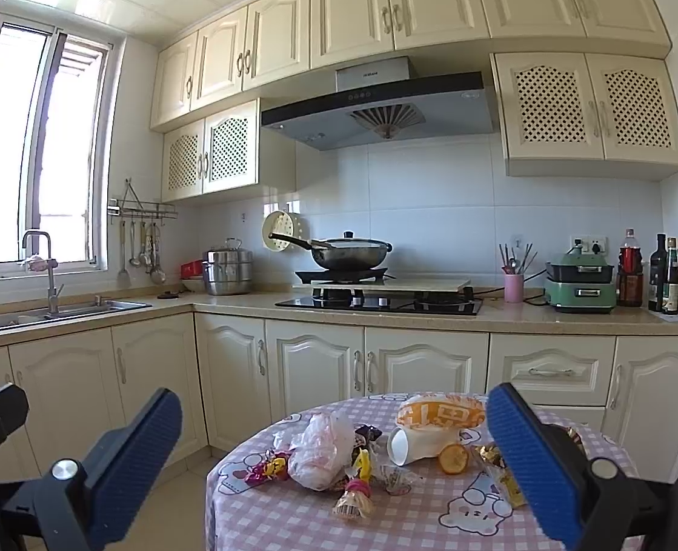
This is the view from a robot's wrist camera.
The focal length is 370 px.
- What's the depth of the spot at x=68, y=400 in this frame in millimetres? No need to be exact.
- 994 mm
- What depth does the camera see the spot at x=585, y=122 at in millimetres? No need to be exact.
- 1060 mm
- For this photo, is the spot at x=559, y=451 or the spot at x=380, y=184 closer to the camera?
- The spot at x=559, y=451
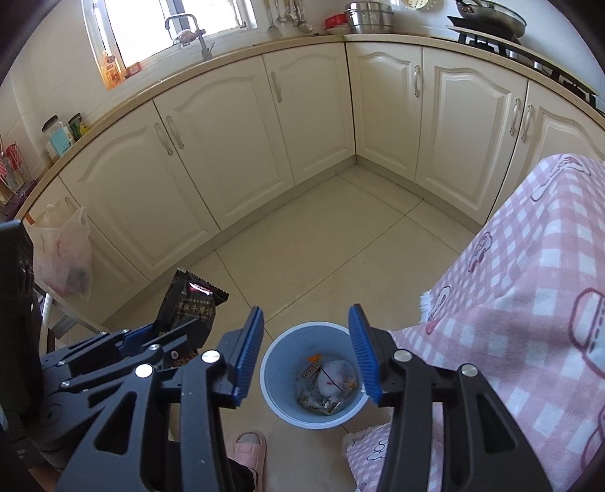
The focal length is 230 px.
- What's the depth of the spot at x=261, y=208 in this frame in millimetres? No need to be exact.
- 1109 mm
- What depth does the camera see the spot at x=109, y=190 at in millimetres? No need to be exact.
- 593 mm
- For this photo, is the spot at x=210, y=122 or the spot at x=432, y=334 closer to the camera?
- The spot at x=432, y=334
